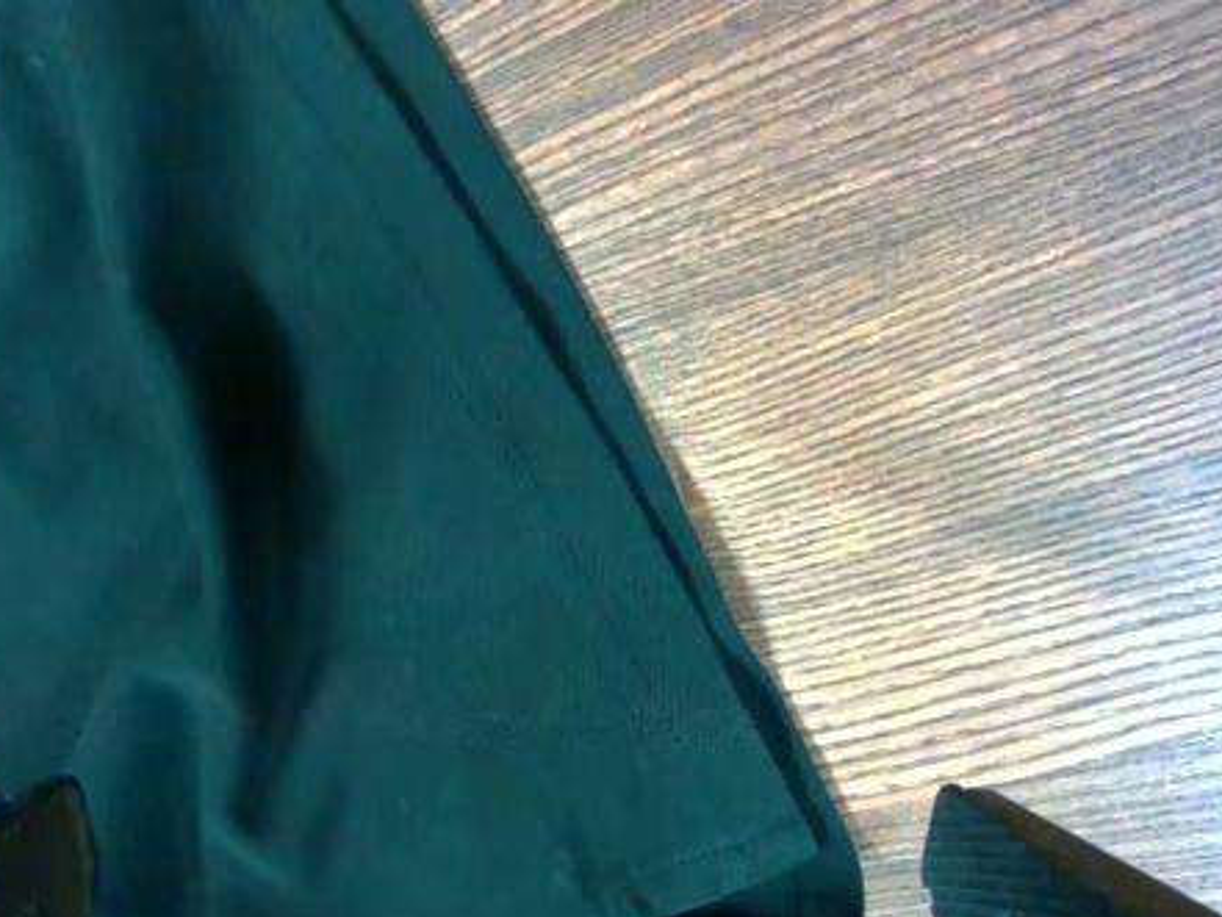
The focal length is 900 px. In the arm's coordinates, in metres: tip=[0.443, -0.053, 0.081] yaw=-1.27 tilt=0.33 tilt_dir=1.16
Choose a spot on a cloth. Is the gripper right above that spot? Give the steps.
Cloth: pixel (164, 502)
Going straight down, the gripper lands at: (645, 571)
Offset right in the image ≈ -0.115 m
Offset up in the image ≈ 0.006 m
Image right, in the arm's axes = (cos(yaw), sin(yaw)) = (cos(-1.27), sin(-1.27)) = (0.296, -0.955)
Image up, in the arm's axes = (-sin(yaw), cos(yaw)) = (0.955, 0.296)
Move = offset right · image right + offset up · image up = -0.115 · (0.296, -0.955) + 0.006 · (0.955, 0.296) = (-0.028, 0.112) m
Target = tip + move = (0.443, -0.053) + (-0.028, 0.112) = (0.415, 0.059) m
Length of the move = √((-0.028)² + 0.112²) = 0.115 m
Lined up (within 0.02 m)? 0.115 ≥ 0.02, so no
